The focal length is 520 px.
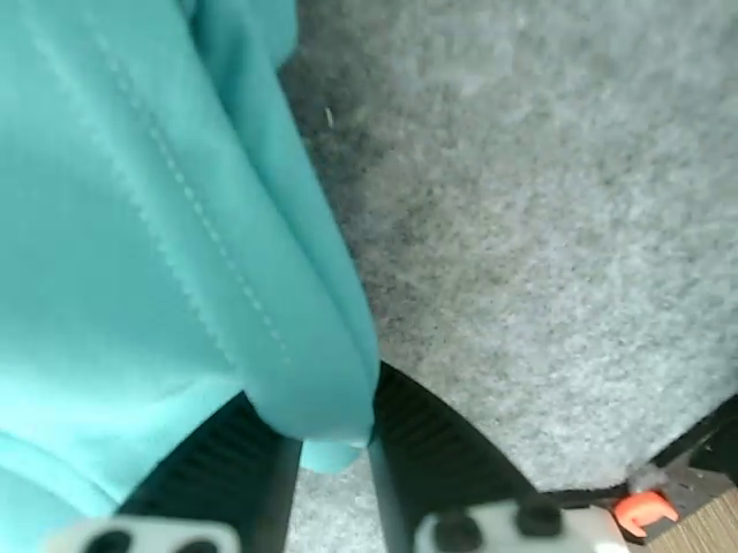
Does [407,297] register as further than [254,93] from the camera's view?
Yes

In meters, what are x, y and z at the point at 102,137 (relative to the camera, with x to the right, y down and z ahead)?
(-0.041, -0.022, 0.082)

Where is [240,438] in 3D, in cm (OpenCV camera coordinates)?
(-2.4, 3.0, 9.7)

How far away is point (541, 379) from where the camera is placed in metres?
0.157

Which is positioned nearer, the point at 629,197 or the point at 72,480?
the point at 629,197

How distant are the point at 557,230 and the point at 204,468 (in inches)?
3.73

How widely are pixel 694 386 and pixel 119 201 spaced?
171 millimetres

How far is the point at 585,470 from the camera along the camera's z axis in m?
0.184

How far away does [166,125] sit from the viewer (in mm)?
81

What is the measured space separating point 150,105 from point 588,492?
0.628 feet

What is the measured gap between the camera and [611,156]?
11.8 centimetres

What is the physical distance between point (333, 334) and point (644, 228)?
84mm

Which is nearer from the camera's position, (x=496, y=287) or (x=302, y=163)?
(x=302, y=163)

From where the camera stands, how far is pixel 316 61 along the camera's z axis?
102mm

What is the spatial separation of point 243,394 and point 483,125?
0.077 meters

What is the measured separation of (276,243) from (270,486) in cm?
4.1

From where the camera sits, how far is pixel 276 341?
98 millimetres

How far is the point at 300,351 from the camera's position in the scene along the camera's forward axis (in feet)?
0.326

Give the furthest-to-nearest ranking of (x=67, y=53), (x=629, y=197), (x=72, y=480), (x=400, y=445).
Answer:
1. (x=72, y=480)
2. (x=629, y=197)
3. (x=400, y=445)
4. (x=67, y=53)

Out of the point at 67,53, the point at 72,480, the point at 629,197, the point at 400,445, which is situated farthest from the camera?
the point at 72,480

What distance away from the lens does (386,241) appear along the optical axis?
126 mm

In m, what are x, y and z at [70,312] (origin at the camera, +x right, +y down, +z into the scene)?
(-0.057, 0.007, 0.101)

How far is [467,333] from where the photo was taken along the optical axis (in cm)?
14.5
